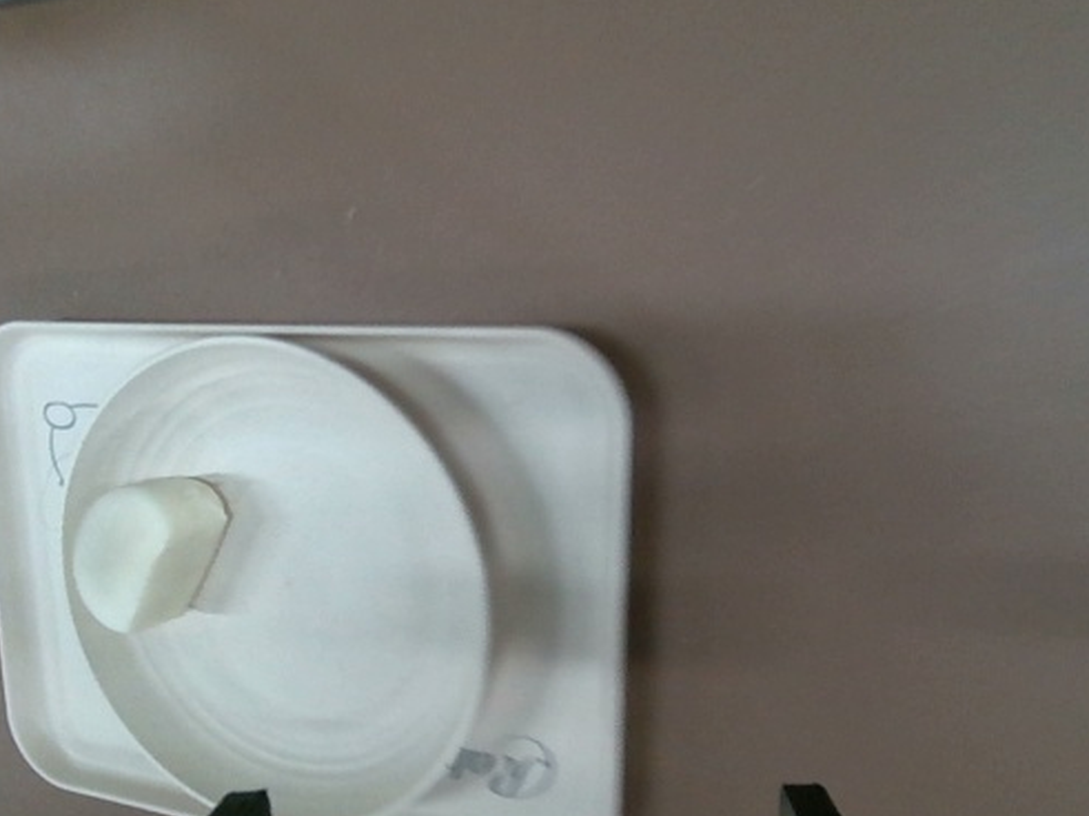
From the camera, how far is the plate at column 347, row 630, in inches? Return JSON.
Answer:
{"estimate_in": 13.7}
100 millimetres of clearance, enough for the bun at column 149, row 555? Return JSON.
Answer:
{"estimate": true}
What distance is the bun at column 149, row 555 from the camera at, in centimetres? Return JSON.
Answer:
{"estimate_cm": 33.6}
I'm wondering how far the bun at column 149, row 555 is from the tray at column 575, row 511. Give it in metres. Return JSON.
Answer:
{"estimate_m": 0.171}
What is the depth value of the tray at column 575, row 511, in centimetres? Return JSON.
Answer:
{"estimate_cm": 30.8}
